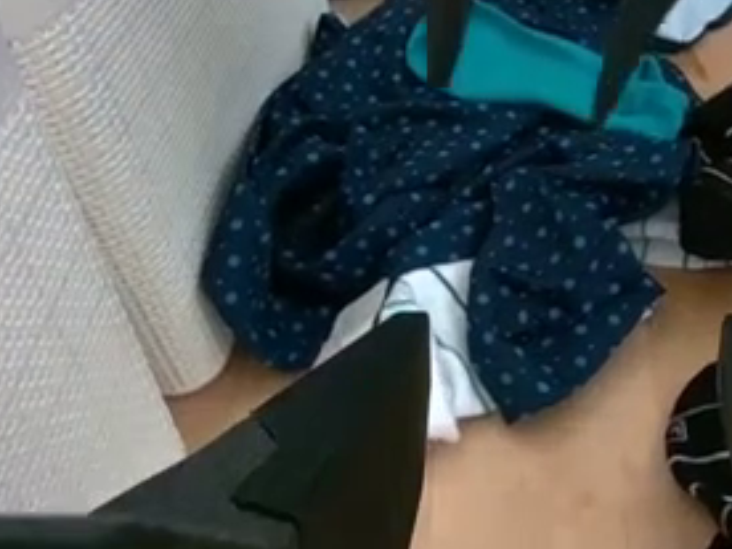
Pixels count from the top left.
Question: From this vantage point, how far off is the spot at pixel (332, 444)? Measure in centimeters.
Answer: Roughly 7.2 cm.

Question: Can you estimate how far the spot at pixel (332, 444) is from the spot at pixel (542, 80)? Measure in centimeters.
Answer: Looks like 50.5 cm.

Question: If I'm looking through this camera, how far away is the spot at pixel (343, 83)? Measure in centimeters.
Answer: About 55.3 cm.

Question: Which is nearer in depth, the spot at pixel (436, 295) or the spot at pixel (635, 35)?
Answer: The spot at pixel (635, 35) is the nearer one.

